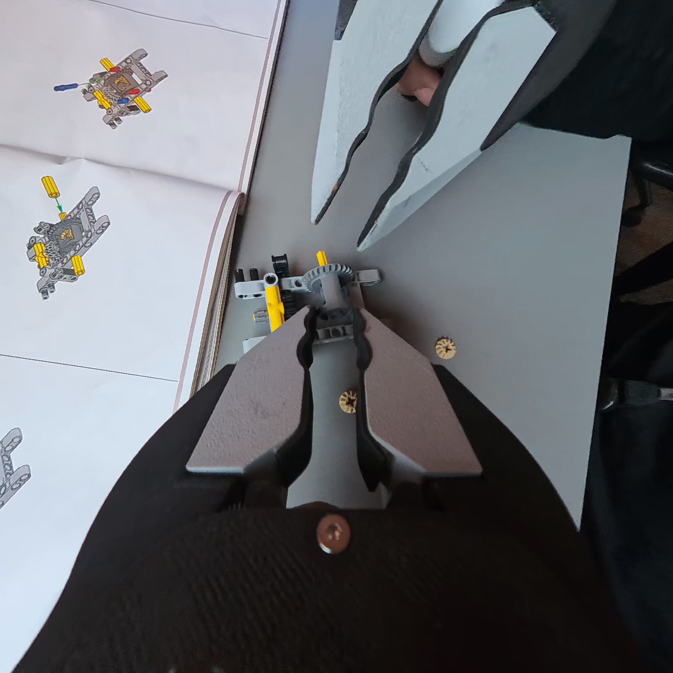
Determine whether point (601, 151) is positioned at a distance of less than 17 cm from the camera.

No.

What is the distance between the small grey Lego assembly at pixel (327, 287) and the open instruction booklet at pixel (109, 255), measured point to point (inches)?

4.9 in

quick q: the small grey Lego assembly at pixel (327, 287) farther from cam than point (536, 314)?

No.

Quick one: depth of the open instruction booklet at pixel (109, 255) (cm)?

Somewhere near 15.6 cm.

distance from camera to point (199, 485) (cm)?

I'd say 6.1 cm.

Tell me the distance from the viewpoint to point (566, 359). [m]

Maybe 0.186 m.

